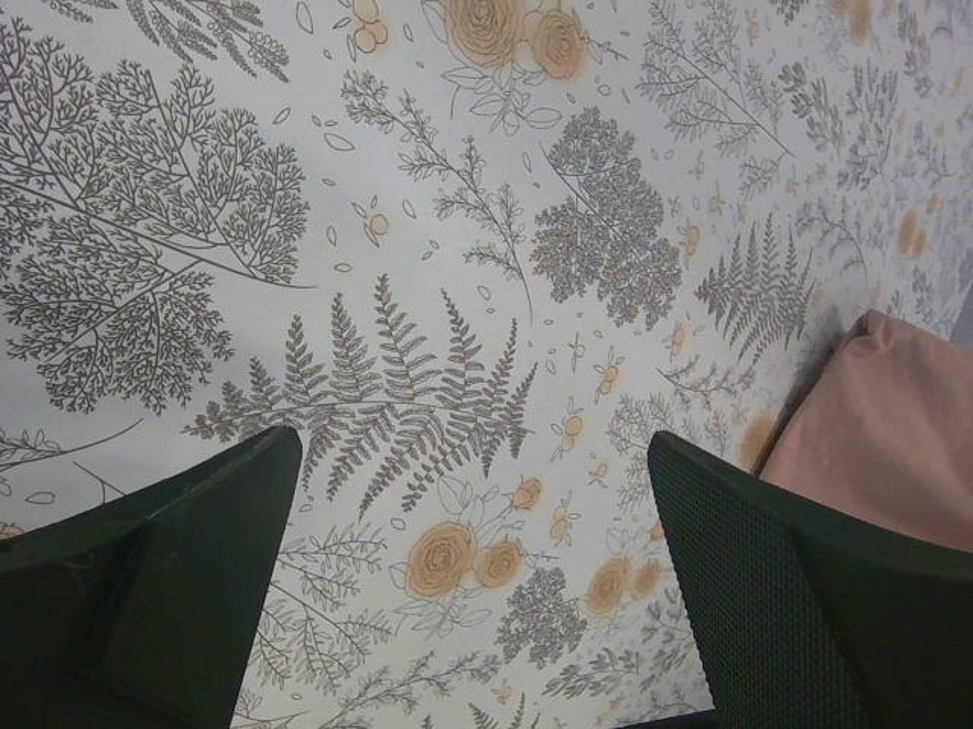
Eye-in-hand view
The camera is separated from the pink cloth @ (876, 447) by 463 mm.
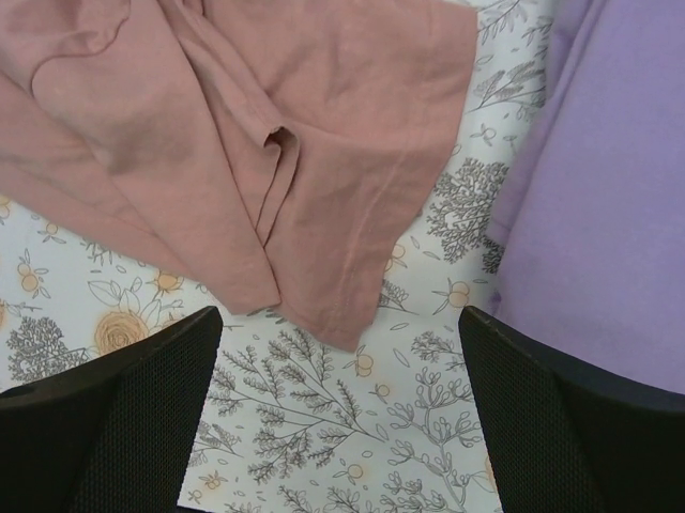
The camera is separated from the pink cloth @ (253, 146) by 214 mm.
